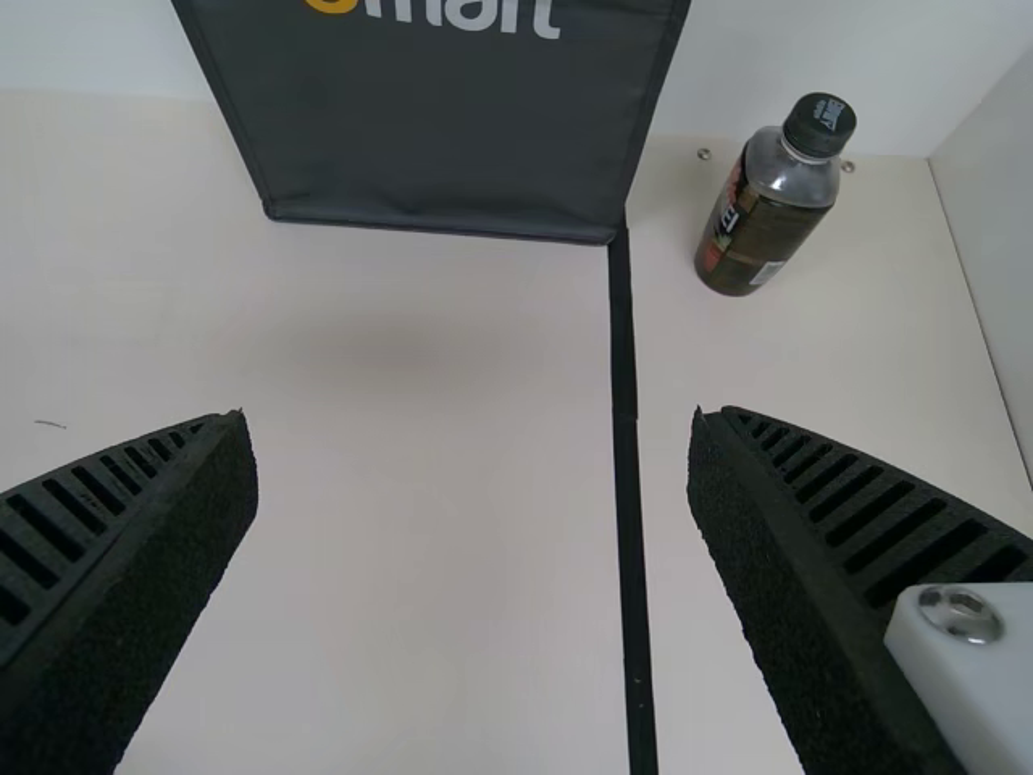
Which side should I shove the black cap located at [819, 125] from, right or left, so it slides out of the frame across the closer side edge? Left.
Of the bottle located at [783, 181] or the black strip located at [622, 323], which would a right-moving sweep hit last? The bottle.
Answer true or false: the black cap located at [819, 125] would be the shorter one if set beside the bottle located at [783, 181]. True.
Always grabbing the leftmost remaining item in view, which of the black strip or the bottle located at [783, 181] gets picked second? The bottle.
